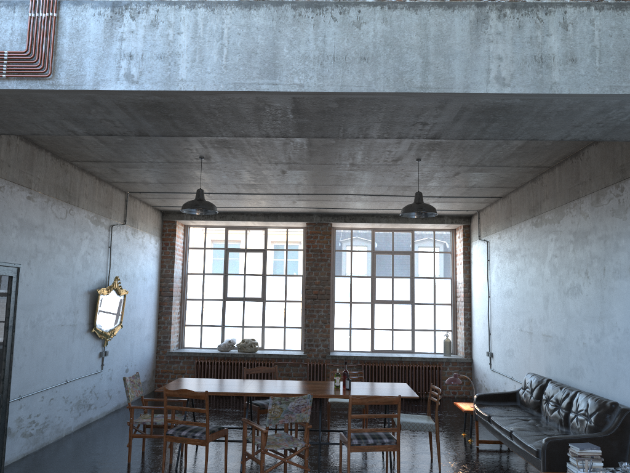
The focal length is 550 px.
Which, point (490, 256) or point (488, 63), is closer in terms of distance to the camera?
point (488, 63)

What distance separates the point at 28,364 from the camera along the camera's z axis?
6.82 metres

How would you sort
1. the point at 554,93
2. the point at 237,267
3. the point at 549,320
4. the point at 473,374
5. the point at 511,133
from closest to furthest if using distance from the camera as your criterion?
the point at 554,93
the point at 511,133
the point at 549,320
the point at 473,374
the point at 237,267

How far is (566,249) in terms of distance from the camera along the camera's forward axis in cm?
707

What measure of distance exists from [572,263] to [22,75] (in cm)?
631

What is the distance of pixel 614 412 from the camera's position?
209 inches

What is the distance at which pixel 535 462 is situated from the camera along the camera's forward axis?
5457 millimetres

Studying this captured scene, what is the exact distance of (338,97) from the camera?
3895mm

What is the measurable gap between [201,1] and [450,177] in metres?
5.38

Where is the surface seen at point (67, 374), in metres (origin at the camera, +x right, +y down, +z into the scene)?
(-3.56, 1.99, 7.86)

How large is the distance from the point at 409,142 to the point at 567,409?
11.6 feet

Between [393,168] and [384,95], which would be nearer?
[384,95]

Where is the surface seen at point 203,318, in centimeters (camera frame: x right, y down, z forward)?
(-259, 191, 1272)

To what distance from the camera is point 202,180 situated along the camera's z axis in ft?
29.3

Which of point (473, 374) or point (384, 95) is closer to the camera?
point (384, 95)

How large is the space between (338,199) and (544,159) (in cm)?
404

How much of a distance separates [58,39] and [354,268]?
31.3 ft

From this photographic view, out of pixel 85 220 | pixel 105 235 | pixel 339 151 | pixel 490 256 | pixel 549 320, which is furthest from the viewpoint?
pixel 490 256

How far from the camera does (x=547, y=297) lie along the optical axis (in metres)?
7.66

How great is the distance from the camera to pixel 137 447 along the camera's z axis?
727 cm

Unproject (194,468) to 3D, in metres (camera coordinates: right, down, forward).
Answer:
(-1.42, 2.72, 6.41)

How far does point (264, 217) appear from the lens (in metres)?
12.1

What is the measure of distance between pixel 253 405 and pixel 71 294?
3.10m
